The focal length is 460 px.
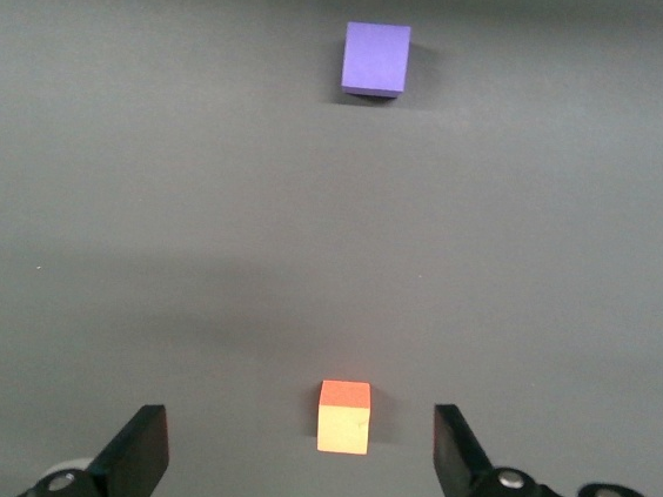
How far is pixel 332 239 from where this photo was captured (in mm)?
548

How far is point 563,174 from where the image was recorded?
51.6cm

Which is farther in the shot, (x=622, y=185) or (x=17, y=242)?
(x=17, y=242)

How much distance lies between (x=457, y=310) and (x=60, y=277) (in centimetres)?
51.1

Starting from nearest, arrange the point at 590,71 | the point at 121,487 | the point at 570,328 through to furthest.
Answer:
the point at 121,487 → the point at 590,71 → the point at 570,328

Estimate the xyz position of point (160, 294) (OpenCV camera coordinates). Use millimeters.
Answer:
(-220, 59, 578)

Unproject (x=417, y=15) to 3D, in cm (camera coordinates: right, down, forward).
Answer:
(9.2, -24.9, 49.2)

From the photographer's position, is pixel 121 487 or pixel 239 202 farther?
pixel 239 202

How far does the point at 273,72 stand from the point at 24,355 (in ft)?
1.667

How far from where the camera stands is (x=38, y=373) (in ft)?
2.016

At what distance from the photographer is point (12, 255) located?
1.906ft

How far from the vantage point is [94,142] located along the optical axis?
543 millimetres

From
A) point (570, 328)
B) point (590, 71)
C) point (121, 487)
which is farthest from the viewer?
point (570, 328)

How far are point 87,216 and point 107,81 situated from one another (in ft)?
0.543

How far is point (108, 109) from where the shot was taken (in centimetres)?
53.4

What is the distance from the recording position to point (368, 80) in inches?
17.83

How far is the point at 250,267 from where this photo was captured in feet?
1.846

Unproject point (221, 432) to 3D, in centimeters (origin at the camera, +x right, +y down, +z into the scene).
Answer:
(-15.1, 25.4, 61.5)

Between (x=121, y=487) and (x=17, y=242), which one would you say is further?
(x=17, y=242)

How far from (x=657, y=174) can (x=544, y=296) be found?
179mm

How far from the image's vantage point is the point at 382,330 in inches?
22.38

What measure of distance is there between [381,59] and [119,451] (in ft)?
1.380

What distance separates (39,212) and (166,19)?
287 millimetres
